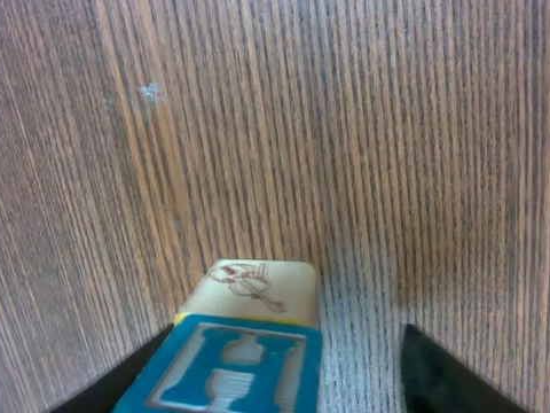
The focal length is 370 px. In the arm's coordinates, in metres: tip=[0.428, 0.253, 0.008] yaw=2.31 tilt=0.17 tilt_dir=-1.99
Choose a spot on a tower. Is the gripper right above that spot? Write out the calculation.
Tower: pixel (242, 301)
Where the gripper would land: (297, 300)
Error right in the image: about -0.011 m
Error up in the image: about 0.014 m
Image right, in the arm's axes = (cos(yaw), sin(yaw)) = (cos(2.31), sin(2.31)) = (-0.674, 0.739)
Image up, in the arm's axes = (-sin(yaw), cos(yaw)) = (-0.739, -0.674)
Move = error right * image right + error up * image up = -0.011 * (-0.674, 0.739) + 0.014 * (-0.739, -0.674) = (-0.003, -0.018) m
New position = tip + move = (0.428, 0.253) + (-0.003, -0.018) = (0.425, 0.235) m
Distance to move = sqrt((-0.003)^2 + (-0.018)^2) = 0.018 m
Lined up (within 0.02 m)? 0.018 < 0.02, so yes
